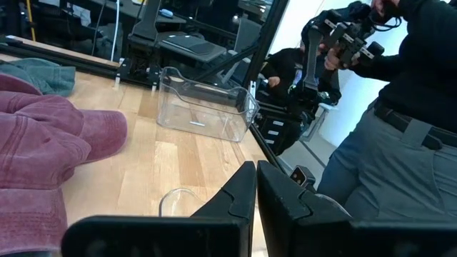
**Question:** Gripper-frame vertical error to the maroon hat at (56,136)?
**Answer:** The TCP, moving up or down in the end effector's frame to center on the maroon hat at (56,136), needs to go 64 millimeters down.

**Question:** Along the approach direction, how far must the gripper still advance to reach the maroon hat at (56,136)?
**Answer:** 207 millimeters from the fingertips.

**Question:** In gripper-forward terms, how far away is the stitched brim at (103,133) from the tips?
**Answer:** Approx. 292 millimeters.

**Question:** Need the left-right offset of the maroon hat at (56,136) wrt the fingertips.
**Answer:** Looks like 260 millimeters to the left.

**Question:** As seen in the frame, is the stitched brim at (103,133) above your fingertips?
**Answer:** Yes.

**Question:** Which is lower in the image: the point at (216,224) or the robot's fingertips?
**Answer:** The point at (216,224) is lower in the image.

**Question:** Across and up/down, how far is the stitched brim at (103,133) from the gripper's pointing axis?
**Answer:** It's 240 millimeters to the left and 90 millimeters down.

